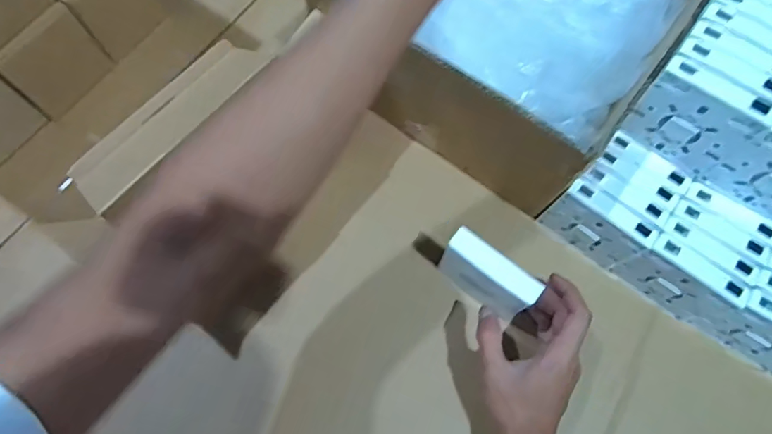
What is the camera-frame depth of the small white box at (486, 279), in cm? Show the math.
Edges: (446, 245), (531, 306)
Actual size across the line of sight ≈ 9.5 cm
Size in pixels = √((531 - 446)² + (306 - 245)²) = 105 px
Focal length ≈ 460 px
Depth = focal length · actual size / size in pixels = 460 · 9.5 / 105 = 41.6 cm
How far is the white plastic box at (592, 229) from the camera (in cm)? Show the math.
Edges: (551, 203), (630, 260)
Actual size across the line of sight ≈ 9.5 cm
Size in pixels = √((630 - 551)² + (260 - 203)²) = 97 px
Depth = focal length · actual size / size in pixels = 460 · 9.5 / 97 = 45.1 cm
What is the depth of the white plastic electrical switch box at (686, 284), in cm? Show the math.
Edges: (626, 260), (737, 328)
Actual size across the line of sight ≈ 12.2 cm
Size in pixels = √((737 - 626)² + (328 - 260)²) = 130 px
Depth = focal length · actual size / size in pixels = 460 · 12.2 / 130 = 43.2 cm
